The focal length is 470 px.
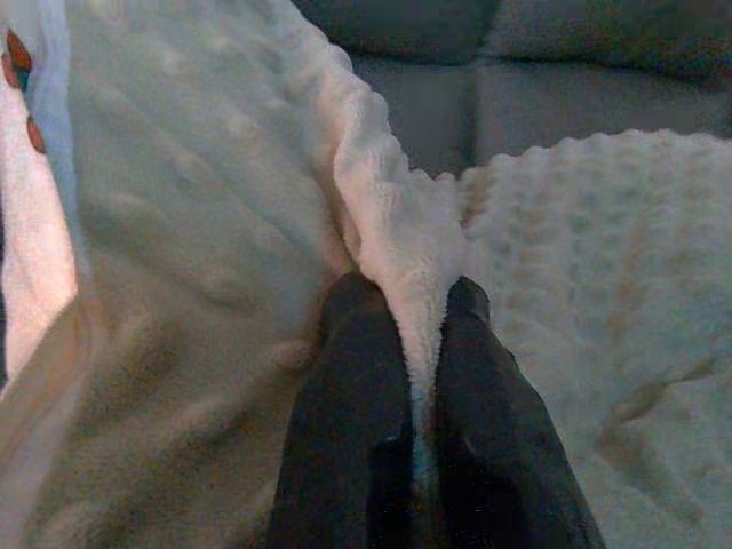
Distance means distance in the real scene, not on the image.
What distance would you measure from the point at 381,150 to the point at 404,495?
2.83 inches

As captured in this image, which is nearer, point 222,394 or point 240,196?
point 222,394

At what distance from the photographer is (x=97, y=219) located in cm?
7.8

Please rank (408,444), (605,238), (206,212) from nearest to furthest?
(408,444), (206,212), (605,238)

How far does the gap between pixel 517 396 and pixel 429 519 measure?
0.02m

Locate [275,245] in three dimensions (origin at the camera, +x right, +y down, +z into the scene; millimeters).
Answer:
(-20, -6, 98)

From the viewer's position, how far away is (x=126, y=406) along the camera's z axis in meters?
0.07

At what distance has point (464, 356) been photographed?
66 millimetres

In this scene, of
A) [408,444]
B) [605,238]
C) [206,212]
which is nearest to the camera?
[408,444]

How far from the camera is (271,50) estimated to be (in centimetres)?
13.9

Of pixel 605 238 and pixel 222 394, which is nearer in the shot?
pixel 222 394

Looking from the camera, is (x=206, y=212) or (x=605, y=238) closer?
(x=206, y=212)

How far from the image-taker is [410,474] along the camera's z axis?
0.205 feet

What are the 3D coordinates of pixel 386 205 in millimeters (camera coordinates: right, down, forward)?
(3, -13, 89)

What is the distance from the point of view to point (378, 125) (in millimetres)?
116

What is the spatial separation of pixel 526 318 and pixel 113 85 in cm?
10.9

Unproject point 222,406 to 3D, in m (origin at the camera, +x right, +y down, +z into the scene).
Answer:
(-0.023, 0.021, 0.074)

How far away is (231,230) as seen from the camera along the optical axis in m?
0.10

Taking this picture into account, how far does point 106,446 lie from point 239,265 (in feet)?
0.13

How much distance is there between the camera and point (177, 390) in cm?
7.2

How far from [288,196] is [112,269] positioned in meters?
0.04

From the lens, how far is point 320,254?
10.0 cm

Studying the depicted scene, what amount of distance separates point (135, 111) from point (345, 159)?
4.6 cm
